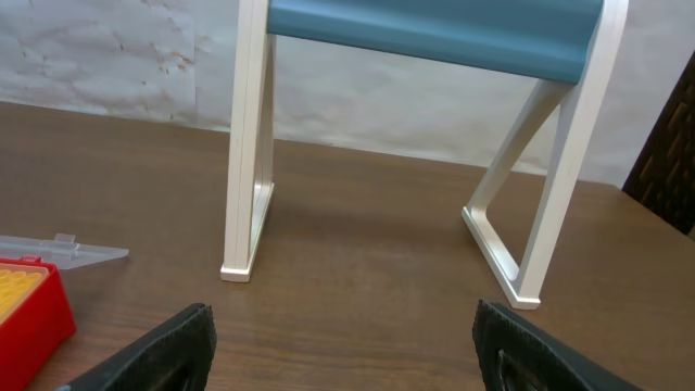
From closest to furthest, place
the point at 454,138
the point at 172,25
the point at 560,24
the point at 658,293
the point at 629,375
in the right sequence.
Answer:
1. the point at 560,24
2. the point at 629,375
3. the point at 658,293
4. the point at 172,25
5. the point at 454,138

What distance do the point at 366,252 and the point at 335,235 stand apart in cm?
4.4

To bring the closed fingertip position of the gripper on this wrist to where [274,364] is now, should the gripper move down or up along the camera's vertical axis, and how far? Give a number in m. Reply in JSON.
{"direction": "down", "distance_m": 0.091}

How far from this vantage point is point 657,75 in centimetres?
60.8

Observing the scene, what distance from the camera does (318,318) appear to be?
1.020 ft

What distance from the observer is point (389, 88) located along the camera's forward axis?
1.957 ft

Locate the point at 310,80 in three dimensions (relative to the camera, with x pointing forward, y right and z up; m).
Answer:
(0.585, -0.058, 0.193)

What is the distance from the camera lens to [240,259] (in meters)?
0.326

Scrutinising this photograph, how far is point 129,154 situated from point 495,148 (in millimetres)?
601

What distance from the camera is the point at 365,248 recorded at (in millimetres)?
406

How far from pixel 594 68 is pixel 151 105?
1.999 feet

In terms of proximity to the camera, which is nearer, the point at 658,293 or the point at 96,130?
the point at 658,293

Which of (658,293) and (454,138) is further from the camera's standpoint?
(454,138)

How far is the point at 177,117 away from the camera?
0.602 metres

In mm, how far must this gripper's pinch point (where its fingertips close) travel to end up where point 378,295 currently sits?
258

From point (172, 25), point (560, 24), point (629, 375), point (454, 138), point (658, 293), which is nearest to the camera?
point (560, 24)

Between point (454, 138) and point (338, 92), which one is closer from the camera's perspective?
point (338, 92)

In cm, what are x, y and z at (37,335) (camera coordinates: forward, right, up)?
(22.5, -19.6, -8.7)

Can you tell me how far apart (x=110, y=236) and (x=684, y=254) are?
73.3cm

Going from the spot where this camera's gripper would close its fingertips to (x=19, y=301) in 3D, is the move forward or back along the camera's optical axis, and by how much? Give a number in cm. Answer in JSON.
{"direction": "forward", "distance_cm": 11.4}

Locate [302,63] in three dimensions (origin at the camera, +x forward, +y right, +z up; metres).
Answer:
(0.572, -0.069, 0.217)

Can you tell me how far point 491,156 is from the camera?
66.3 centimetres

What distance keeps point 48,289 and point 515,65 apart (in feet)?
1.246

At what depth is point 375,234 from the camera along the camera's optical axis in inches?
16.99

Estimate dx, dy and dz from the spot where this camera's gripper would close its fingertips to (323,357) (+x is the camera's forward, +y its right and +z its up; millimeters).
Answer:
(182, -18, -91)

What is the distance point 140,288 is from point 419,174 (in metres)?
0.433

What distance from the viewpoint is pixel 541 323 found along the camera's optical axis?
346 millimetres
